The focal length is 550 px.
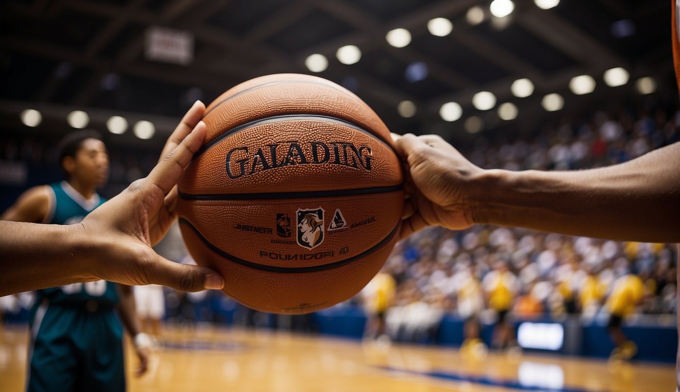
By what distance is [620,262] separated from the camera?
8953 millimetres

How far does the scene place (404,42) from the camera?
1130 cm

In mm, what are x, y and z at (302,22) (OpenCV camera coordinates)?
(-793, -3664, 11734)

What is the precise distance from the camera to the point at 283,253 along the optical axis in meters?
1.38

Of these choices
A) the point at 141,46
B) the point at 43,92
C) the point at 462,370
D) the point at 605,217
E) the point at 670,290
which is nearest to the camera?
the point at 605,217

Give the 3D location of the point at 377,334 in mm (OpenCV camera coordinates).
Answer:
(733, 2663, 10703)

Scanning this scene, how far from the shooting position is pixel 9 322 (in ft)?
49.6

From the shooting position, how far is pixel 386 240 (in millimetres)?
1531

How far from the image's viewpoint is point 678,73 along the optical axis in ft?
3.81

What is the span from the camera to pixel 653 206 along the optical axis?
1173 millimetres

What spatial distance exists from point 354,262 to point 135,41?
483 inches

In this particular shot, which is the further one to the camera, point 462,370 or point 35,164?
point 35,164

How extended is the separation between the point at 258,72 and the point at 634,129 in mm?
8923

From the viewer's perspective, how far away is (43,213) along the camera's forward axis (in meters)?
2.56

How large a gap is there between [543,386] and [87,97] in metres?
14.1

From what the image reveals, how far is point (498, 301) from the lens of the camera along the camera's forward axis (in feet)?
29.4

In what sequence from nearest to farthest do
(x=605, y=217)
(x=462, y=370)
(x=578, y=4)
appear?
(x=605, y=217), (x=462, y=370), (x=578, y=4)

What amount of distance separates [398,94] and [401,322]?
706 centimetres

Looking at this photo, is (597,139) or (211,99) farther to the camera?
(211,99)

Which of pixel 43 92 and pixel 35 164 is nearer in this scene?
pixel 43 92

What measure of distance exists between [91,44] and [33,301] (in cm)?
1128

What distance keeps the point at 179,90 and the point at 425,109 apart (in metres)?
7.08

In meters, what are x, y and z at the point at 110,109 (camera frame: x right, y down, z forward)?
(-6.46, -2.43, 15.60)
